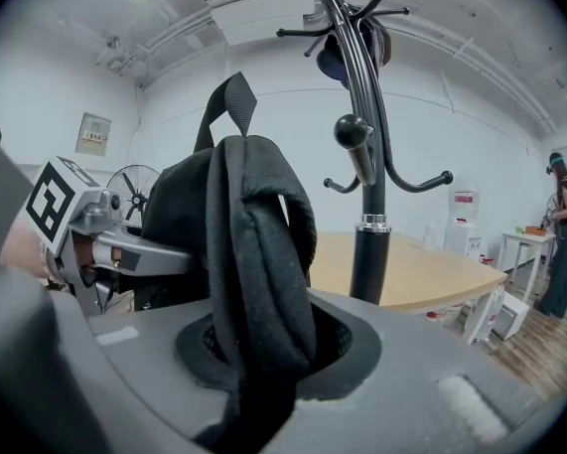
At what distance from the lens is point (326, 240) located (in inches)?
38.70

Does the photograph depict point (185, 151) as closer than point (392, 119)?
No

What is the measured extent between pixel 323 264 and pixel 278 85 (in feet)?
5.35

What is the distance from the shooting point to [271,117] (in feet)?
3.90

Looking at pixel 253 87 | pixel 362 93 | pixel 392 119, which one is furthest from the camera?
pixel 253 87

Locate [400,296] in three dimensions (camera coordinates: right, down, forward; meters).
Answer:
(0.335, 0.205, 0.351)

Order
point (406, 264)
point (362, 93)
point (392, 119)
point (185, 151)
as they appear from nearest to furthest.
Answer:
point (362, 93)
point (406, 264)
point (392, 119)
point (185, 151)

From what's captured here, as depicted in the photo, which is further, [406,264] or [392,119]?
[392,119]

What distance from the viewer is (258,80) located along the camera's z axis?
1122mm

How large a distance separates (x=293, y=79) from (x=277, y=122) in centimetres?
51.3

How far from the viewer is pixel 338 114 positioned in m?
1.09

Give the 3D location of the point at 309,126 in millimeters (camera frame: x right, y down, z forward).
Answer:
(235, -890, 1156)

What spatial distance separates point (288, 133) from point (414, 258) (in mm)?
1310

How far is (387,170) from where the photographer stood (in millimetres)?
176

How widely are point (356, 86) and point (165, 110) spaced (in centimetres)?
240.4

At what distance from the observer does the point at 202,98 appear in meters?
1.23

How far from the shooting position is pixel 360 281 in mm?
192

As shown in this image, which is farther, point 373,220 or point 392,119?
point 392,119

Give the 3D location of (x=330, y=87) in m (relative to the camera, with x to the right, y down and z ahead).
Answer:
(0.452, -1.303, 1.045)

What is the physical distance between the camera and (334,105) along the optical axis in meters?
1.08

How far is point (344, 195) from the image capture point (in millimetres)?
1216

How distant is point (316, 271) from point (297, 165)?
985 millimetres

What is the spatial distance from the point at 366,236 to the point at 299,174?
46.05 inches
